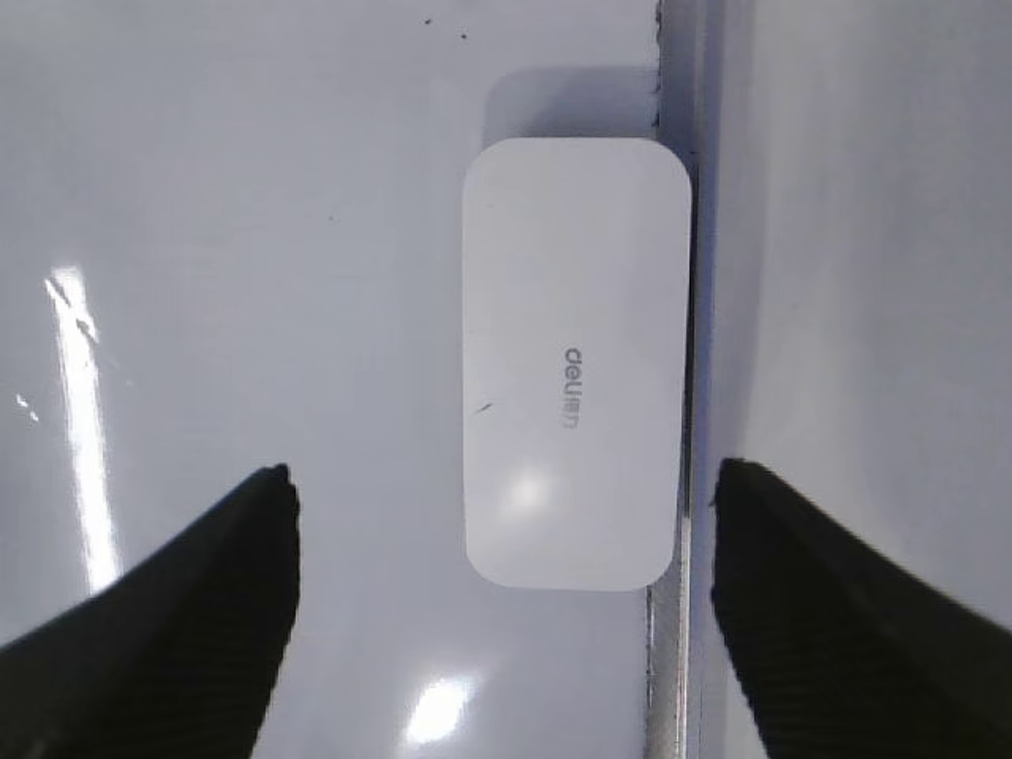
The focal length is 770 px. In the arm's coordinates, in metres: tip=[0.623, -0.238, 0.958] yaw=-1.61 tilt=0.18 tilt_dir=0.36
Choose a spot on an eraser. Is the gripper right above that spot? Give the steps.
Eraser: pixel (577, 361)
Where the gripper would land: (519, 357)
Offset right in the image ≈ 0.015 m
Offset up in the image ≈ -0.001 m
Image right, in the arm's axes = (cos(yaw), sin(yaw)) = (cos(-1.61), sin(-1.61)) = (-0.039, -0.999)
Image up, in the arm's axes = (-sin(yaw), cos(yaw)) = (0.999, -0.039)
Move = offset right * image right + offset up * image up = 0.015 * (-0.039, -0.999) + (-0.001) * (0.999, -0.039) = (-0.002, -0.015) m
Target = tip + move = (0.623, -0.238) + (-0.002, -0.015) = (0.621, -0.253) m
Distance to move = sqrt((-0.002)^2 + (-0.015)^2) = 0.015 m
Lined up (within 0.02 m)? 0.015 < 0.02, so yes
